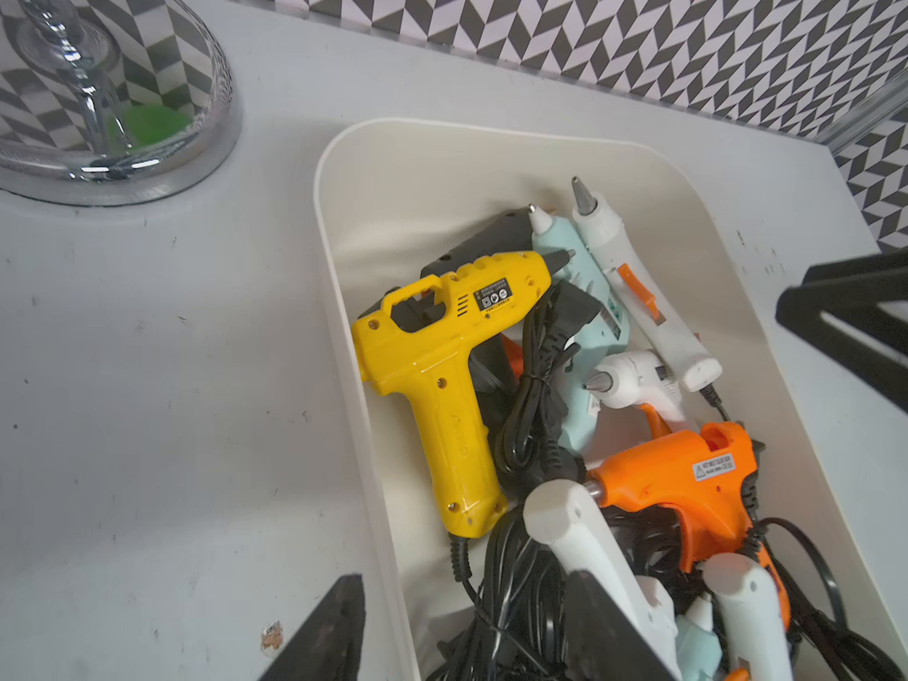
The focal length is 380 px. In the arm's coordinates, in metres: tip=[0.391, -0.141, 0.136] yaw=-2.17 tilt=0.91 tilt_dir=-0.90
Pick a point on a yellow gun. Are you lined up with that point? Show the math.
Yellow gun: at (488, 294)
Spot straight below the gripper: (351, 541)
Offset right in the image: about 0.052 m
Offset up in the image: about 0.110 m
Image right, in the arm's axes = (cos(yaw), sin(yaw)) = (cos(-2.17), sin(-2.17)) = (-0.564, -0.826)
Image up, in the arm's axes = (-sin(yaw), cos(yaw)) = (0.826, -0.564)
Move = offset right * image right + offset up * image up = 0.052 * (-0.564, -0.826) + 0.110 * (0.826, -0.564) = (0.062, -0.105) m
New position = tip + move = (0.391, -0.141) + (0.062, -0.105) = (0.453, -0.246) m
Length of the move = sqrt(0.062^2 + (-0.105)^2) = 0.122 m
Lined up (within 0.02 m)? 0.122 >= 0.02, so no
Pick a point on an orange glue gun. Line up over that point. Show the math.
Orange glue gun: at (684, 471)
Spot straight below the gripper: (351, 541)
Offset right in the image: about 0.168 m
Offset up in the image: about 0.031 m
Image right, in the arm's axes = (cos(yaw), sin(yaw)) = (cos(-2.17), sin(-2.17)) = (-0.564, -0.826)
Image up, in the arm's axes = (-sin(yaw), cos(yaw)) = (0.826, -0.564)
Move = offset right * image right + offset up * image up = 0.168 * (-0.564, -0.826) + 0.031 * (0.826, -0.564) = (-0.069, -0.156) m
New position = tip + move = (0.391, -0.141) + (-0.069, -0.156) = (0.322, -0.297) m
Length of the move = sqrt((-0.069)^2 + (-0.156)^2) = 0.171 m
Already lined up (within 0.02 m)? 0.171 >= 0.02, so no
